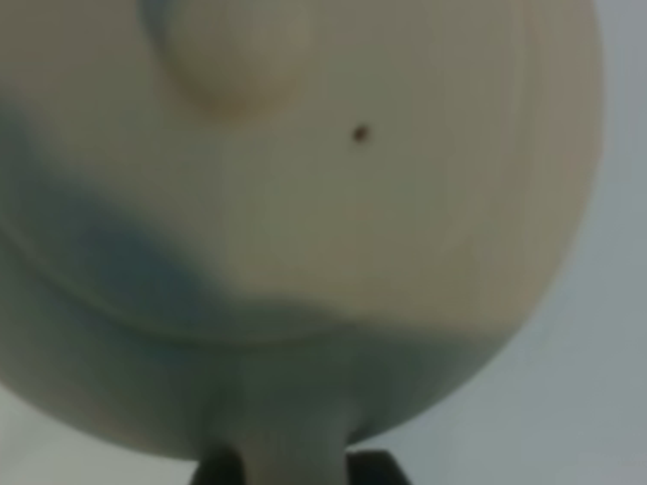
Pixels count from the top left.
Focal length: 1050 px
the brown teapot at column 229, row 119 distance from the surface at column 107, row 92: 21 mm.
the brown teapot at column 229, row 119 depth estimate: 179 mm.
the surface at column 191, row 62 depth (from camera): 177 mm.
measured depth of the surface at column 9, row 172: 170 mm.
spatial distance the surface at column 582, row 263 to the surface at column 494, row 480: 73 mm.
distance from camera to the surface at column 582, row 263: 307 mm.
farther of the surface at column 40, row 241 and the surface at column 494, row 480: The surface at column 494, row 480.
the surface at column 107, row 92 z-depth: 174 mm.
